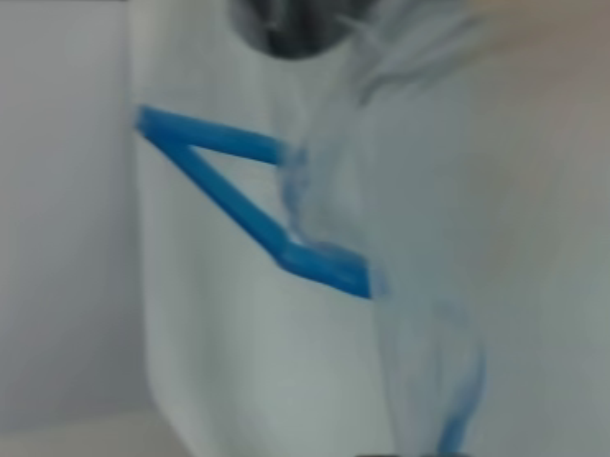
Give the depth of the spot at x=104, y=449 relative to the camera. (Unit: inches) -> Approx. 56.0 inches
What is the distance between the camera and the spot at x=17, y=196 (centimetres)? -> Approx. 79.7 centimetres
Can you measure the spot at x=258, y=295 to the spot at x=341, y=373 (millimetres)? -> Approx. 100 millimetres
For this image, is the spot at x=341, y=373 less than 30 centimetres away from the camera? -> No
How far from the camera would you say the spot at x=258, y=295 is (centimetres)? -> Approx. 57.9 centimetres
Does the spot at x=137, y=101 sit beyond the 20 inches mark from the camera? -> Yes
